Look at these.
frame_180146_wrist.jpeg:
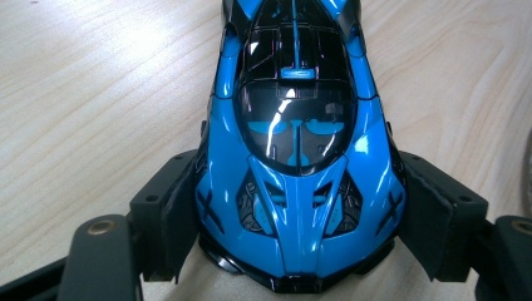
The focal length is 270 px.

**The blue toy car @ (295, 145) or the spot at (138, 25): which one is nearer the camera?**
The blue toy car @ (295, 145)

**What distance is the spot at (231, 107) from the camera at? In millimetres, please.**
Around 88 mm

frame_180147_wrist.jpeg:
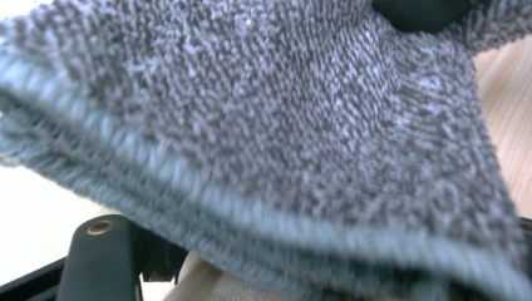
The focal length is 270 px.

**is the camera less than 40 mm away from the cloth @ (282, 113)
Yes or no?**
No

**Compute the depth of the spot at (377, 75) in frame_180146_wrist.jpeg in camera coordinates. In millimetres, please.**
Around 143 mm

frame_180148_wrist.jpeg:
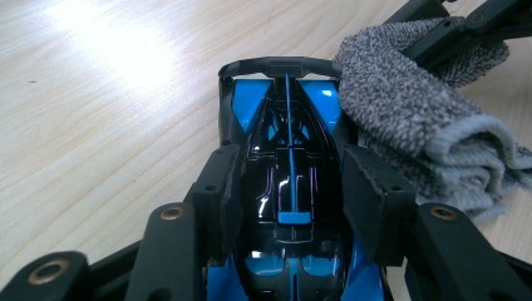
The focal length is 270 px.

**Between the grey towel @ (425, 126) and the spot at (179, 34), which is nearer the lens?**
The grey towel @ (425, 126)

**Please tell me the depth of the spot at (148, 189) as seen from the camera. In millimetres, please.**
Around 137 mm

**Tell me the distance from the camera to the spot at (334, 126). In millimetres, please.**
Around 110 mm

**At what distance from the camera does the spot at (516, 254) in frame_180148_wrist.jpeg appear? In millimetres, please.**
Around 123 mm

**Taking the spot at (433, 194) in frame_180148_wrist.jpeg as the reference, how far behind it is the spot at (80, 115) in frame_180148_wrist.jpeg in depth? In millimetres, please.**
Around 53 mm

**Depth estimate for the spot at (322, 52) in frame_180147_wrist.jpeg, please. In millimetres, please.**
Around 67 mm

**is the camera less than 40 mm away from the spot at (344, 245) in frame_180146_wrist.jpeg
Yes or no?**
No

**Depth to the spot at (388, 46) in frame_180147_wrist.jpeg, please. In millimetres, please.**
Around 72 mm

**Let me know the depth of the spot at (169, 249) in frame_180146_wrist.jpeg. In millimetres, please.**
Around 65 mm

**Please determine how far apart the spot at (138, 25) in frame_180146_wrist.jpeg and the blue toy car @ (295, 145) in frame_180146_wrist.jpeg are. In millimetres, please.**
Around 140 mm

